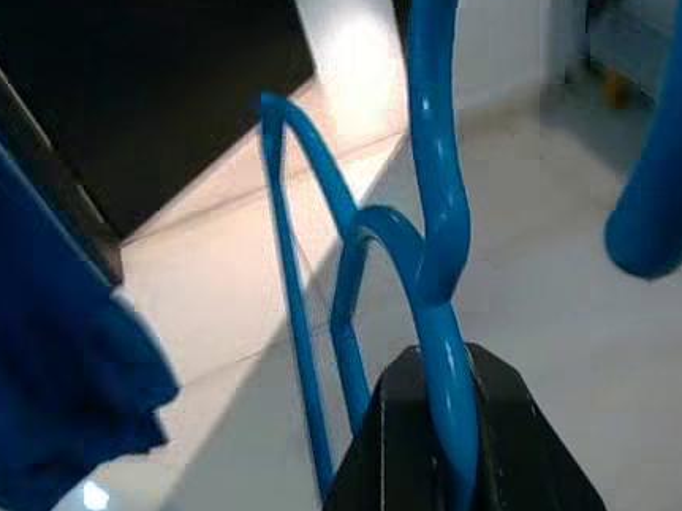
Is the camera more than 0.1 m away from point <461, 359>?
No.

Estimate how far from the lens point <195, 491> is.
Approx. 0.91 m.

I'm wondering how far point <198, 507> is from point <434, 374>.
Approx. 0.91 m.

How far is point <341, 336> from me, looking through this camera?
Approx. 0.14 m.

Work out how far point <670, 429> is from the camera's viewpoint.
Approx. 0.78 m.

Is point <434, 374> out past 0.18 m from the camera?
No.

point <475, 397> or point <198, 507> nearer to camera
Point <475, 397>.

